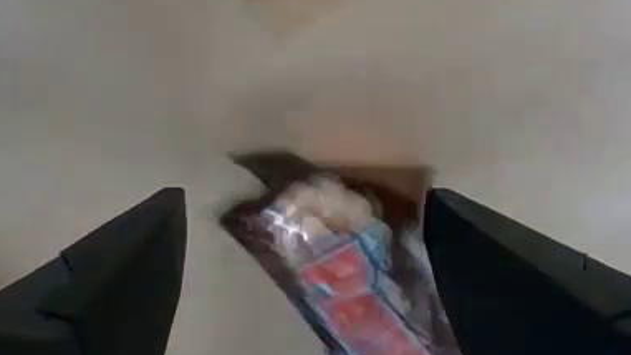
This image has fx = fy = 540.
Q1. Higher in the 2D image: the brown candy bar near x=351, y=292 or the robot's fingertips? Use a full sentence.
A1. The robot's fingertips are higher in the 2D image.

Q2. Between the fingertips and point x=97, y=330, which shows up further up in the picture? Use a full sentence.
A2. In the picture, the fingertips appear further up.

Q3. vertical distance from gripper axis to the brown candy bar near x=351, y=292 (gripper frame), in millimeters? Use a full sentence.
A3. Seen from the wrist camera, the brown candy bar near x=351, y=292 sits off the gripper axis vertically, at 28 mm down.

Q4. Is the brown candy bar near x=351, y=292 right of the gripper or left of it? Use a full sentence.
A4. To reach the brown candy bar near x=351, y=292, the hand has to go right.

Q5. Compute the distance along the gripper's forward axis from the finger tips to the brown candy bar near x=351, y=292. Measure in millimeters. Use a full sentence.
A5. The forward offset of the brown candy bar near x=351, y=292 from the gripper's fingertips along the gripper's axis is 11 mm.

